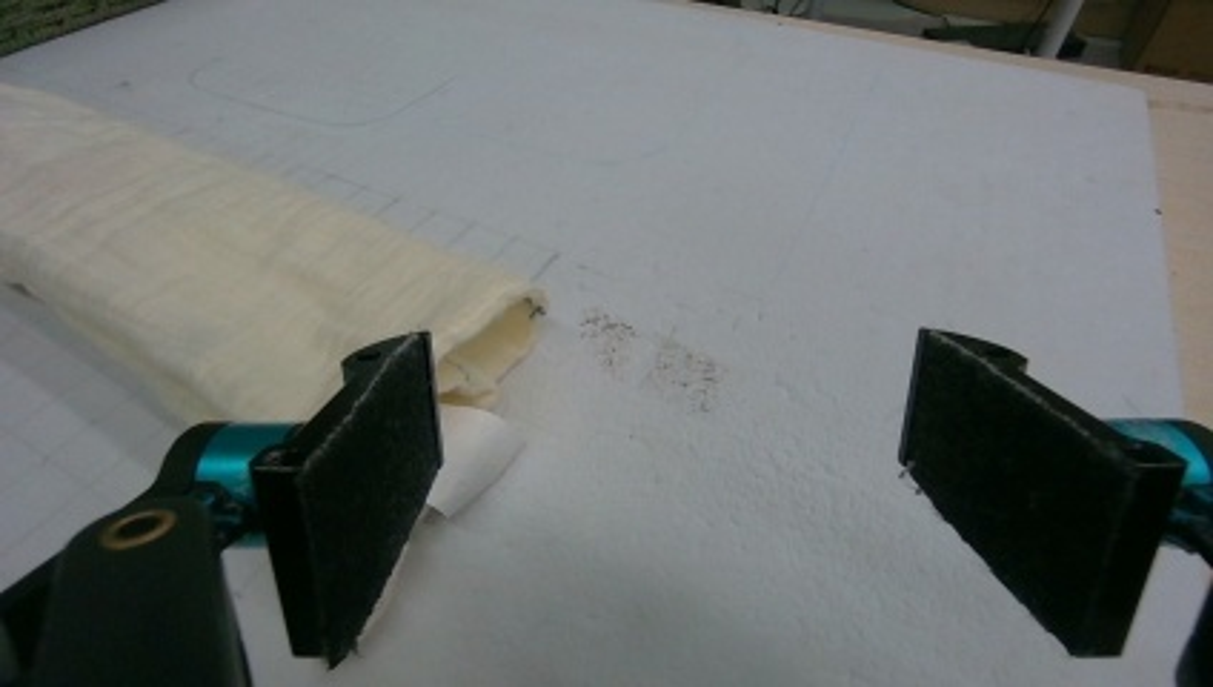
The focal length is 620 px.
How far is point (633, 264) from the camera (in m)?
0.23
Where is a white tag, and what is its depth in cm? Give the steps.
Location: (467, 465)
Opposite edges: (472, 500), (484, 412)
Size in pixels = √((484 - 472)² + (500 - 412)²) = 89 px
Physical size ≈ 2.4 cm
Distance = focal length × physical size / size in pixels = 620 × 2.4 / 89 = 16.7 cm
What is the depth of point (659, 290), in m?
0.21
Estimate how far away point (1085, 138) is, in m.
0.28
